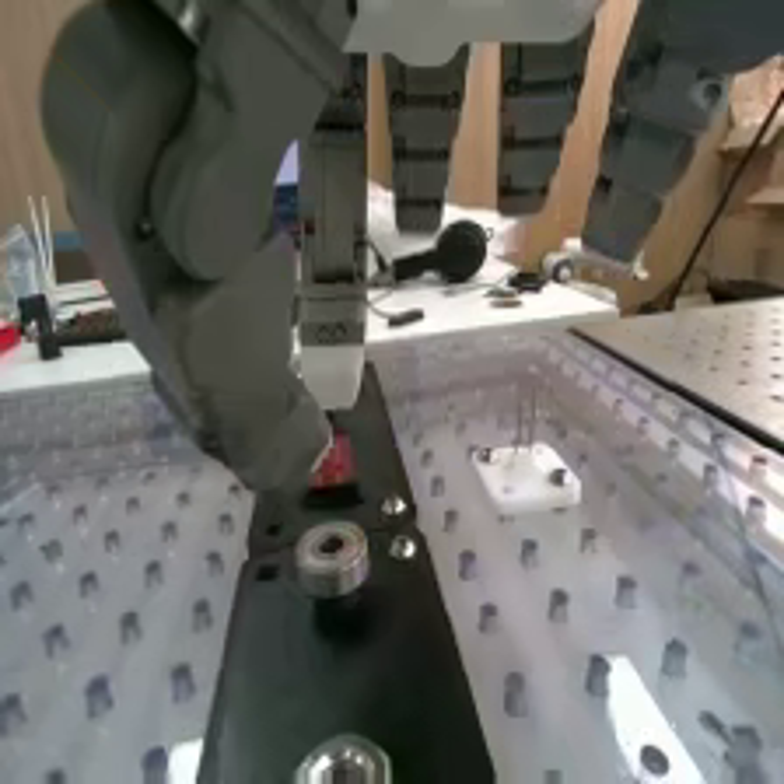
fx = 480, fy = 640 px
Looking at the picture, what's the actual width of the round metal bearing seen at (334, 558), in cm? Something like 2.3 cm.
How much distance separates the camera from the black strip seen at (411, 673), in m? Roughly 0.132 m from the viewpoint.
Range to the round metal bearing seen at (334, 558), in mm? Close to 147 mm.
